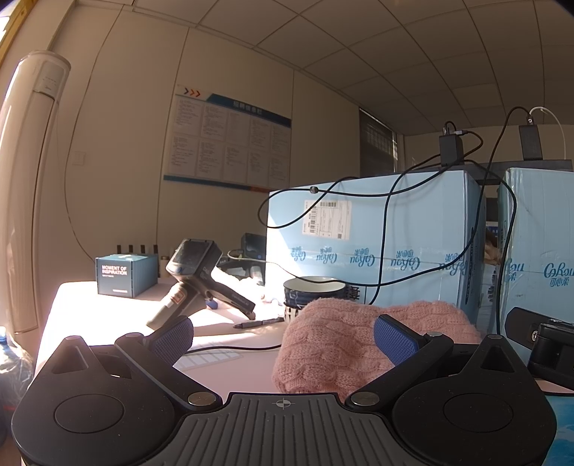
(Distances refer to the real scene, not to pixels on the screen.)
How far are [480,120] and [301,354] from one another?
421.4 centimetres

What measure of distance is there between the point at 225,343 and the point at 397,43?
2.67 meters

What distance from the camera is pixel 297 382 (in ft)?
0.66

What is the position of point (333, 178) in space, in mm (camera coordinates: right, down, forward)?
(509, -596, 2977)

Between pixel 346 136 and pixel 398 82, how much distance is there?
924mm

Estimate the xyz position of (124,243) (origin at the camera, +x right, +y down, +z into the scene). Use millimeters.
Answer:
(-1070, 52, 1611)

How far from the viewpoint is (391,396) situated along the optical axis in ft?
0.20

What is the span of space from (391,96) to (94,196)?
3251 millimetres

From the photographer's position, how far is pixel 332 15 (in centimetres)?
169.8

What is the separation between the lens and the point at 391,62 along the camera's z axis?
2.25 metres

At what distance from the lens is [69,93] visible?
1.27 meters

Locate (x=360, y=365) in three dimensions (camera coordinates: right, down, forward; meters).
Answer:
(0.066, 0.119, 0.224)

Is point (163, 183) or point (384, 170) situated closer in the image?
point (163, 183)

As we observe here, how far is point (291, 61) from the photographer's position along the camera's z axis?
96.30 inches

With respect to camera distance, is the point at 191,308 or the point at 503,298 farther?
the point at 191,308

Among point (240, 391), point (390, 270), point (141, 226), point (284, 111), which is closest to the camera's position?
point (240, 391)

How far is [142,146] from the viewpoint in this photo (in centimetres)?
168.2

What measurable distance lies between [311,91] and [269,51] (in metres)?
0.67

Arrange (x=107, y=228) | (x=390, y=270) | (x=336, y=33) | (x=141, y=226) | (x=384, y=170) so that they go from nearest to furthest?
(x=390, y=270)
(x=107, y=228)
(x=141, y=226)
(x=336, y=33)
(x=384, y=170)

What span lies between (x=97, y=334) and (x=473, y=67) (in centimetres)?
323.0

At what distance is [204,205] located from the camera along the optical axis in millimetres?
2014

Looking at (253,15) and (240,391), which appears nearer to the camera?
(240,391)

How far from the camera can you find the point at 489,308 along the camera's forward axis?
1.380 feet
